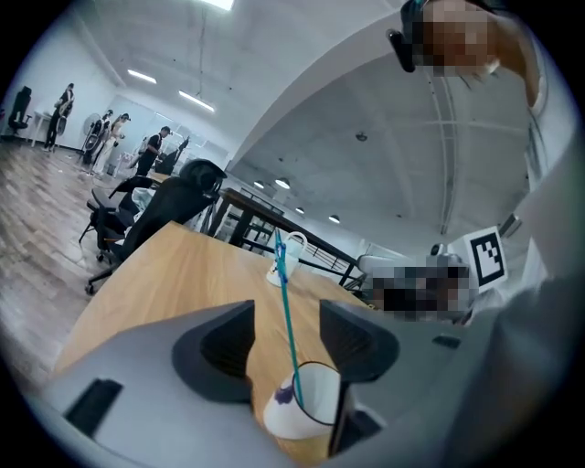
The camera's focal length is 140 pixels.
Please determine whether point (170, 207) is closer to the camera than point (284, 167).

yes

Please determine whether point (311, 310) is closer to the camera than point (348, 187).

yes

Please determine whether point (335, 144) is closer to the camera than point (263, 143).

yes

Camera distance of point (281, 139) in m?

3.65 meters

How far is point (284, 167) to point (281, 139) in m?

1.59 meters

